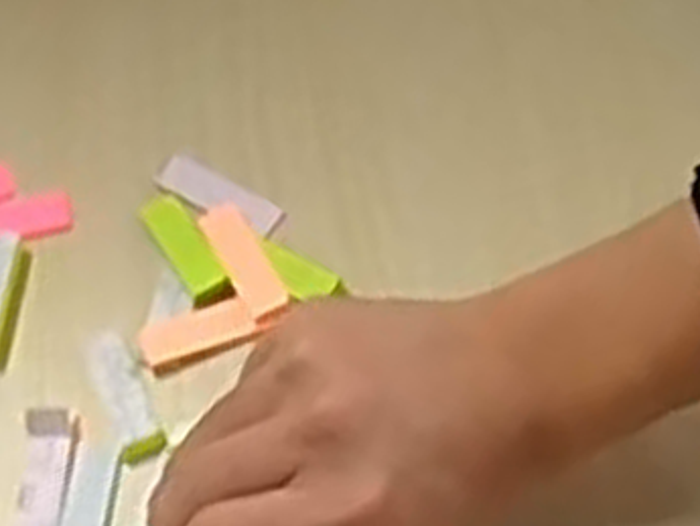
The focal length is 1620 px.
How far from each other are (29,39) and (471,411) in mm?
289

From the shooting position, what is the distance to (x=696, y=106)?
23.82 inches

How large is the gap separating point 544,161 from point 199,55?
148 millimetres

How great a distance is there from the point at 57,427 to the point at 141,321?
0.048 meters

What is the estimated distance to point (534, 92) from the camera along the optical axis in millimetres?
633

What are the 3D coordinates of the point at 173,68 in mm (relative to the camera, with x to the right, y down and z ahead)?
(-70, -78, 654)

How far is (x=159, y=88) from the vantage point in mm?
647

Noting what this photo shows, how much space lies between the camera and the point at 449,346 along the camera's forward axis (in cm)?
48.0

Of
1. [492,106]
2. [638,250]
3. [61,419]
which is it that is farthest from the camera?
[492,106]

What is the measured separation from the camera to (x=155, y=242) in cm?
60.3

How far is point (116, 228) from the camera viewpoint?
0.608m

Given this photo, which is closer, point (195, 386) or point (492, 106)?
point (195, 386)

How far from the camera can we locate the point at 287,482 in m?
0.454

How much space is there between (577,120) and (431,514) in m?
0.211

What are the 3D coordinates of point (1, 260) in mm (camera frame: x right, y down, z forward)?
(-125, -1, 596)

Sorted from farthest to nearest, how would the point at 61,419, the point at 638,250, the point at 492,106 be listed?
the point at 492,106
the point at 61,419
the point at 638,250

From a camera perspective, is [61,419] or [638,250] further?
[61,419]

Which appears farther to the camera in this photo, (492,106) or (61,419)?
(492,106)

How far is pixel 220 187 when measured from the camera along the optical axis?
609mm

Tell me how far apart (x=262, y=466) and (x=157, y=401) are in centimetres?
11.5

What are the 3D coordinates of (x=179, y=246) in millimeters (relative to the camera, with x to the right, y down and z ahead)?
(-62, -6, 598)

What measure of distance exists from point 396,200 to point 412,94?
0.180 feet

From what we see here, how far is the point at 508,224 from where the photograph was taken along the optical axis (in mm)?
591
